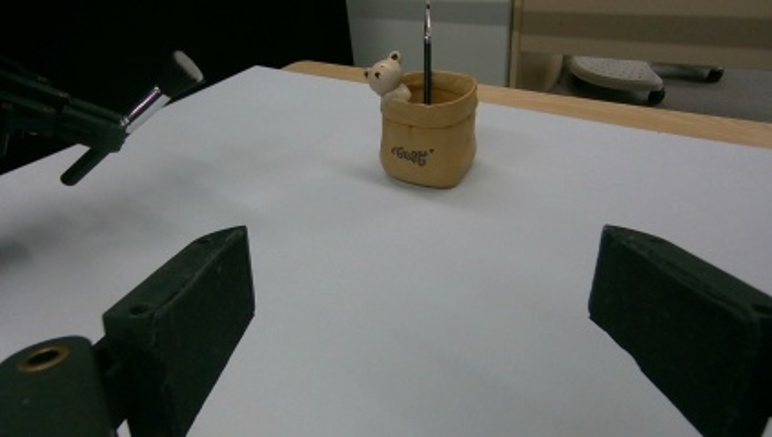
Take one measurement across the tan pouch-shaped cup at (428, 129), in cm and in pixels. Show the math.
True size ≈ 7.3 cm
Endpoints: (383, 129), (474, 129)
Apparent size = 474 − 383 = 91 px
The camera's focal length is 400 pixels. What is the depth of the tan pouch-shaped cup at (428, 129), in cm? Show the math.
Distance = focal length × true size / apparent size = 400 × 7.3 / 91 = 32.1 cm
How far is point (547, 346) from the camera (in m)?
0.214
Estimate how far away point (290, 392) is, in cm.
21.2
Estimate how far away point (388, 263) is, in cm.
27.8
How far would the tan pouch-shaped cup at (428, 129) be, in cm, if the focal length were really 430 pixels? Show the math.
Distance = focal length × true size / apparent size = 430 × 7.3 / 91 = 34.5 cm
